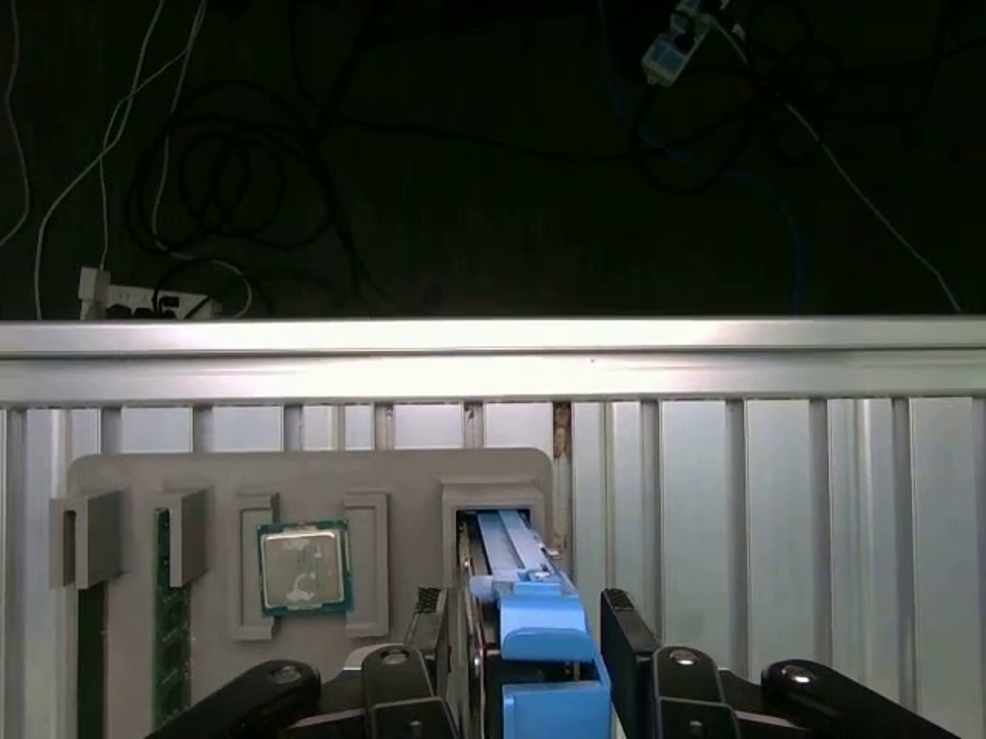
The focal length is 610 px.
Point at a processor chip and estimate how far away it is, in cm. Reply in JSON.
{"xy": [304, 568], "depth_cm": 24.6}
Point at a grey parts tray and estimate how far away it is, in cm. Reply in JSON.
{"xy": [402, 479], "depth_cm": 26.1}
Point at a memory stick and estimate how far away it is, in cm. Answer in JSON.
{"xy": [174, 618], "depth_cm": 24.1}
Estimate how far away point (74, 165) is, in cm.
109.8
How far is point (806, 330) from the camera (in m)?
0.279
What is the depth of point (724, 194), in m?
1.137
